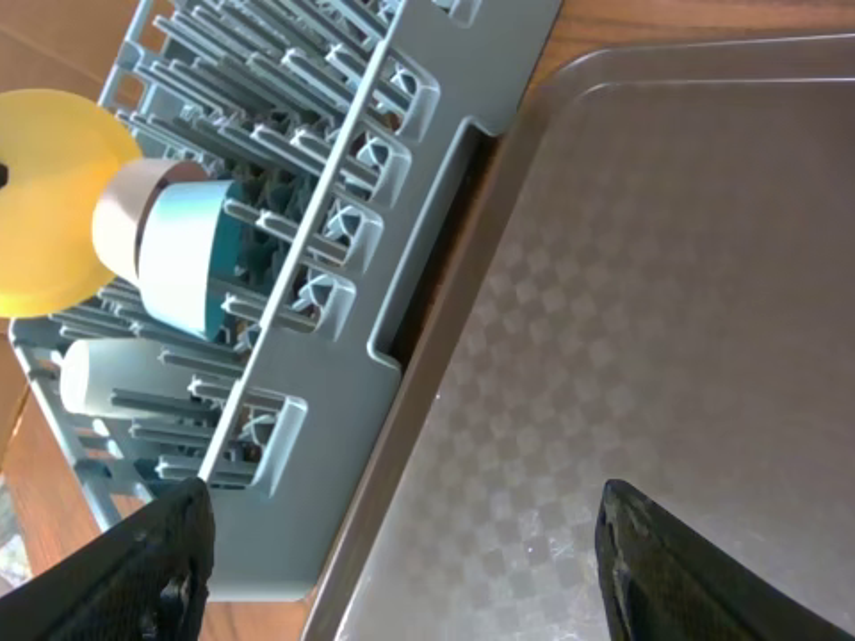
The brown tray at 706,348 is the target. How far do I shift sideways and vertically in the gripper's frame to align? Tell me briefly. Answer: The gripper should go 12.9 centimeters right and 4.1 centimeters down.
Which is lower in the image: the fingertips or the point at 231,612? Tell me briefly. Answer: In the image, the point at 231,612 appears lower than the fingertips.
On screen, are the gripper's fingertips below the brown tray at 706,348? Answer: Yes.
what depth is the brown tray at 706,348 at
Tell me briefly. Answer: Somewhere near 24.2 centimeters.
